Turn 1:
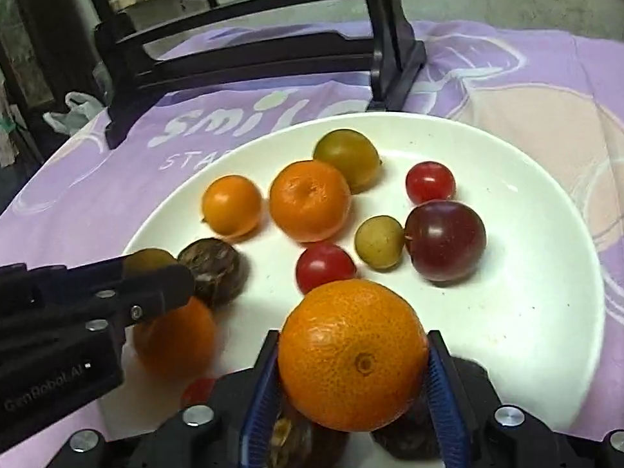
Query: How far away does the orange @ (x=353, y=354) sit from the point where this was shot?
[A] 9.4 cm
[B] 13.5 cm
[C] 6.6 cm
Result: A
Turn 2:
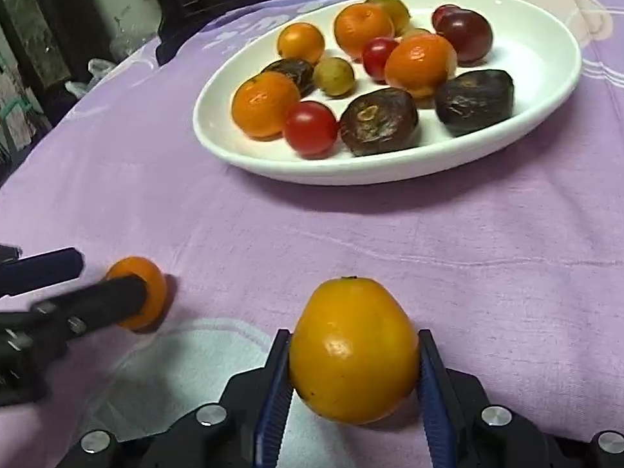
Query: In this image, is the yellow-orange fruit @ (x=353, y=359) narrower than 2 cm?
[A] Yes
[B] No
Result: B
